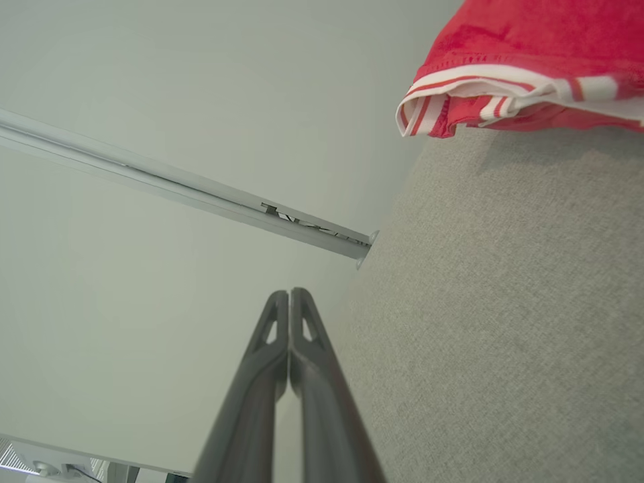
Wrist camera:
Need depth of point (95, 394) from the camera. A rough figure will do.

about 35 inches

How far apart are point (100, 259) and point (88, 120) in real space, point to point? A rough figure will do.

about 12 inches

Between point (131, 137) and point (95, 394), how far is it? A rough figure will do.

about 31 inches

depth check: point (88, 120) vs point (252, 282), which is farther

point (252, 282)

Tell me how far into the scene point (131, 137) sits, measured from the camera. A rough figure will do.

about 25 inches

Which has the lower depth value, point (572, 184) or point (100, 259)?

point (572, 184)

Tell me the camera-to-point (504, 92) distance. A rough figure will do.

about 7 inches

